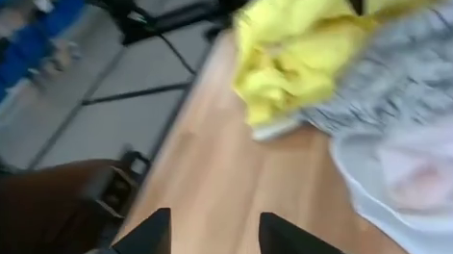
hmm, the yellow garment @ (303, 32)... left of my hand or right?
right

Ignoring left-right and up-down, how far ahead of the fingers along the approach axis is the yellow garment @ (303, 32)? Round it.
0.23 metres

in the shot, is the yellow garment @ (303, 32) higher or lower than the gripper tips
higher

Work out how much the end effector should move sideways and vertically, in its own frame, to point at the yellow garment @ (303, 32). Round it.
right 0.10 metres / up 0.08 metres

